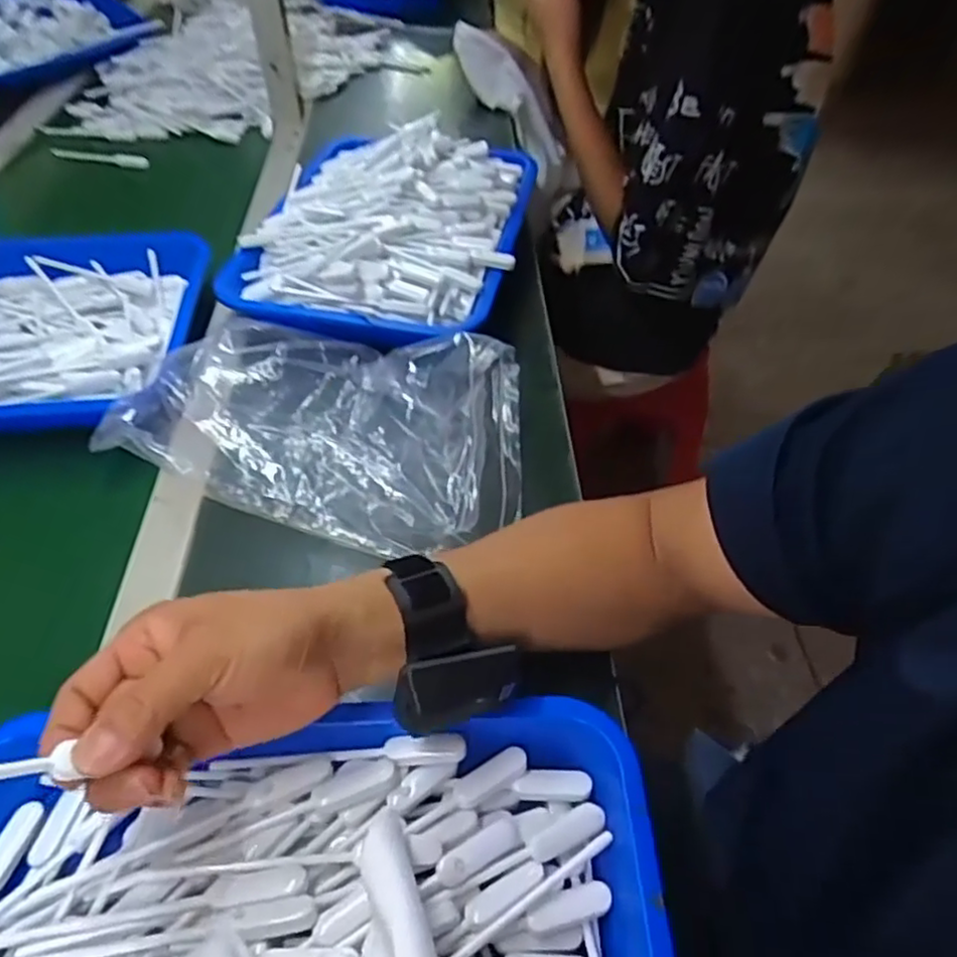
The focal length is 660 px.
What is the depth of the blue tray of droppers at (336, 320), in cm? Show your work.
Edges: (216, 275), (507, 275)
Physical size ≈ 31.1 cm
Size in the image = 507 - 216 = 291 px
Distance from the camera = focal length · physical size / size in the image = 660 · 31.1 / 291 = 70.5 cm
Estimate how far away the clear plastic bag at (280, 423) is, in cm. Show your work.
Edges: (90, 438), (522, 472)
Physical size ≈ 35.8 cm
Size in the image = √((522 - 90)² + (472 - 438)²) = 433 px
Distance from the camera = focal length · physical size / size in the image = 660 · 35.8 / 433 = 54.6 cm
